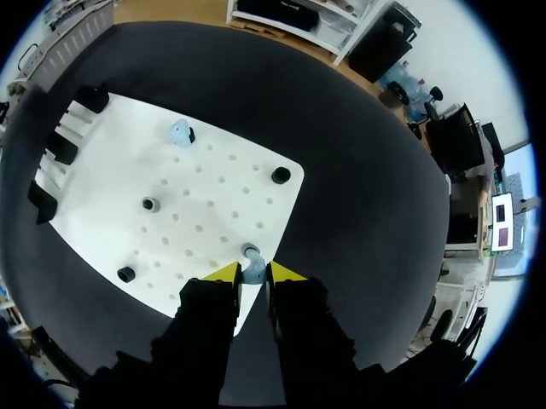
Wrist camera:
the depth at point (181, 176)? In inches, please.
Roughly 5.1in from the viewpoint.
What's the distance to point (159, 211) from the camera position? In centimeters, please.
Looks like 12.1cm.
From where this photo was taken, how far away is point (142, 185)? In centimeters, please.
About 12.1cm.
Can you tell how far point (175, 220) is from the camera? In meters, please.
Roughly 0.123m from the viewpoint.
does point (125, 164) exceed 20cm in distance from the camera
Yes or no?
no
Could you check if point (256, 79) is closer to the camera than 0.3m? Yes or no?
yes
